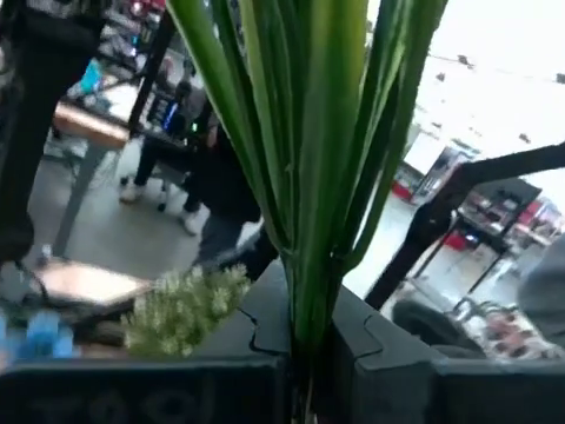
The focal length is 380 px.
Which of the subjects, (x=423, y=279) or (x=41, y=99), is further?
(x=423, y=279)

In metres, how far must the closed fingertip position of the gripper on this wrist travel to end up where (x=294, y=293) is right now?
0.030

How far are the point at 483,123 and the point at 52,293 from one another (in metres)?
4.423

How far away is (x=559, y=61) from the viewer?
3.629 meters

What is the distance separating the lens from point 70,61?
0.396 meters

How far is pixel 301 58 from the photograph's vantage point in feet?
0.213

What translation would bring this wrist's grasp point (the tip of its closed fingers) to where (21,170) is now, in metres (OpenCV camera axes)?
(-0.313, -0.070, 0.324)

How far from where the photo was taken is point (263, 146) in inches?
2.92

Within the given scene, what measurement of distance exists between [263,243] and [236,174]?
3.651ft

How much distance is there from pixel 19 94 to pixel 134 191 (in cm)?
266.7

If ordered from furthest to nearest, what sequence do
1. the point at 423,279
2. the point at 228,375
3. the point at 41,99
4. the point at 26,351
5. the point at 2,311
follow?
the point at 423,279, the point at 2,311, the point at 41,99, the point at 26,351, the point at 228,375

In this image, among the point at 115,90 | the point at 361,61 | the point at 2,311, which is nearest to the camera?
the point at 361,61

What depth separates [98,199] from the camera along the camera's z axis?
2655mm

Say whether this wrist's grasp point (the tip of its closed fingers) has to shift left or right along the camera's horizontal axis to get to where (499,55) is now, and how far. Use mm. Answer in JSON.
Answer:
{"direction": "right", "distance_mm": 2128}

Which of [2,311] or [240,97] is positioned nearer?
[240,97]

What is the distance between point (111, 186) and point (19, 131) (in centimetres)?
273.2

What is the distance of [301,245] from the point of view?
0.247 feet

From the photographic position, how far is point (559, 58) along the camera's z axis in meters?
3.620

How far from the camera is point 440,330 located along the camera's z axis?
2.279 metres

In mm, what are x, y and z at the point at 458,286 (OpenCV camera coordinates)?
(1824, 778, 4045)

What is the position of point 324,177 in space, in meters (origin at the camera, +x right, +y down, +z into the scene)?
(0.007, -0.006, 0.070)

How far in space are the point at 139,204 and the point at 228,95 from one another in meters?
3.059

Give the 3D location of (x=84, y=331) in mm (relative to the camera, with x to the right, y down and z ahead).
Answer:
(-299, 180, 555)

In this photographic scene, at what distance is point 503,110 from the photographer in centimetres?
398.3

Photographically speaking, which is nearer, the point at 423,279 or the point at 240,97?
the point at 240,97

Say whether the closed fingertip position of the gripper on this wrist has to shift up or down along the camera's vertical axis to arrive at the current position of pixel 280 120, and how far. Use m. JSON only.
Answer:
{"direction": "up", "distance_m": 0.037}

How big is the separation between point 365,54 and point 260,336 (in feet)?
0.165
